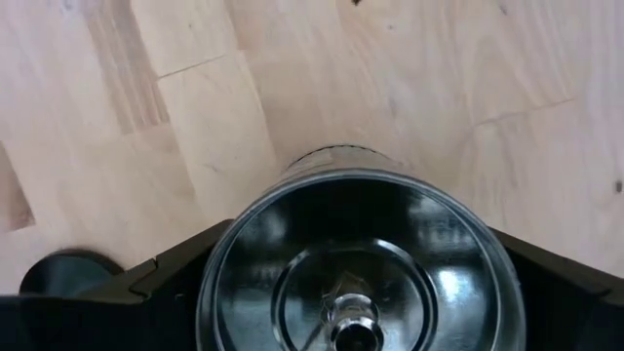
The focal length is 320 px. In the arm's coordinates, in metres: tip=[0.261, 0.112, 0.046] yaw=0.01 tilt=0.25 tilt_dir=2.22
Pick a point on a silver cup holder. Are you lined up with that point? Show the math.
Silver cup holder: pixel (360, 263)
Spot straight below the gripper: (344, 231)
Offset right in the picture ≈ 0.006 m
Offset up in the picture ≈ 0.005 m (as if seen from straight overhead; perspective puts the point's pixel below the landing spot)
Picture right, in the arm's axes = (cos(yaw), sin(yaw)) = (cos(0.01), sin(0.01)) = (1.000, 0.010)
Picture up, in the arm's axes = (-sin(yaw), cos(yaw)) = (-0.010, 1.000)
Move = offset right · picture right + offset up · picture up = 0.006 · (1.000, 0.010) + 0.005 · (-0.010, 1.000) = (0.006, 0.005) m
Target = tip + move = (0.261, 0.112) + (0.006, 0.005) = (0.267, 0.117) m
Length of the move = √(0.006² + 0.005²) = 0.008 m
Lined up (within 0.02 m)? 0.008 < 0.02, so yes
